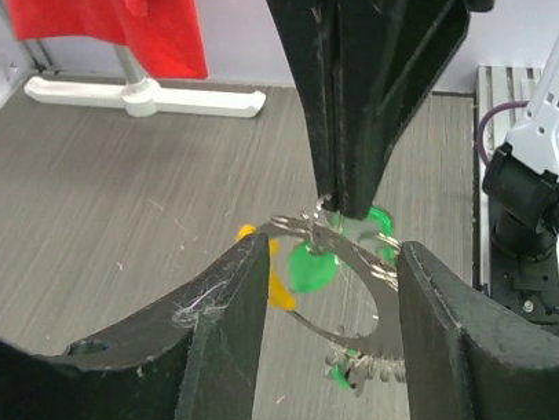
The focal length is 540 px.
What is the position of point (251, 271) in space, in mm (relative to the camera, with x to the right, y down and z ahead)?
(-6, 14, 123)

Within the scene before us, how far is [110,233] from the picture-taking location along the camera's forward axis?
0.67 m

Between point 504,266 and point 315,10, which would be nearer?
point 315,10

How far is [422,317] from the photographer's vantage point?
0.10 metres

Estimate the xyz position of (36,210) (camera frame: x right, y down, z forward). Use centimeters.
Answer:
(-30.4, -0.1, 71.5)

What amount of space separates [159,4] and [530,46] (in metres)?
0.50

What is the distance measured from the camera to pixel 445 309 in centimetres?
9.2

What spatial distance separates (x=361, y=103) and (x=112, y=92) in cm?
73.2

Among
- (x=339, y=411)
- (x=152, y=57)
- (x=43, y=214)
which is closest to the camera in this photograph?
(x=339, y=411)

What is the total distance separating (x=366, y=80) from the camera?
0.14m

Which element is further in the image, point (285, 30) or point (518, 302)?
point (518, 302)

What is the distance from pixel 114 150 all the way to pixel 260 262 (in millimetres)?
670

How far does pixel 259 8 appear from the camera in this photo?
0.77 m

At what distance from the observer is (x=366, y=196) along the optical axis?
173mm

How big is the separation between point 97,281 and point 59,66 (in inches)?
18.01

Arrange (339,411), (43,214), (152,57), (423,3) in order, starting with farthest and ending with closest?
(43,214), (152,57), (339,411), (423,3)

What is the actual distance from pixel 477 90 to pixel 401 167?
20.1cm

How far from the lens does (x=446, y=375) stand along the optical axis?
0.266 ft

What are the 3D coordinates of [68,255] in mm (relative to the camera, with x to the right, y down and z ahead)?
(-245, 52, 661)

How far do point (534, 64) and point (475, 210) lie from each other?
283 millimetres

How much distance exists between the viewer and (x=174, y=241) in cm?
65.1

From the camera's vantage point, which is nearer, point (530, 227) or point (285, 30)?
point (285, 30)

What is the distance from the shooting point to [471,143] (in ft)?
2.22
